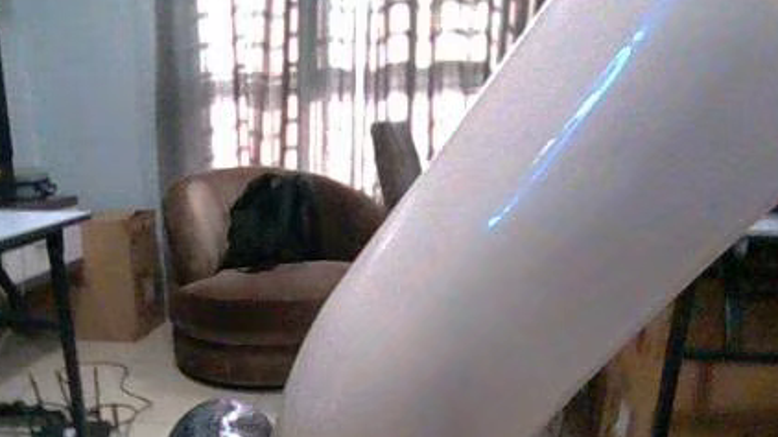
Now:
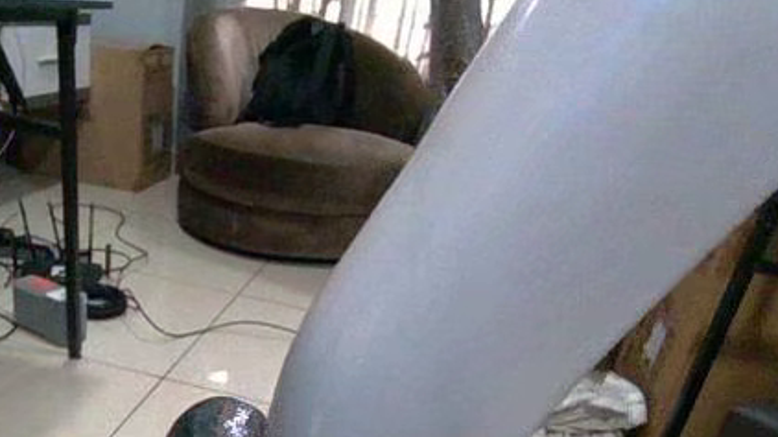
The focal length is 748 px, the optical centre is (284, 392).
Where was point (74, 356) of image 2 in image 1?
out of view
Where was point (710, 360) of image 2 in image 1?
out of view
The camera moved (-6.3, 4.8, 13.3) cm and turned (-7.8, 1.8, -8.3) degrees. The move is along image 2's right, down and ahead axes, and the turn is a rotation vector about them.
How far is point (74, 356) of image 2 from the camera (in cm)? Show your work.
Match in image 1: out of view, so can't triangulate
Depth by eye ≈ 142.1 cm
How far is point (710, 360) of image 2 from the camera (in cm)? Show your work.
Match in image 1: out of view, so can't triangulate
Depth by eye ≈ 111.5 cm
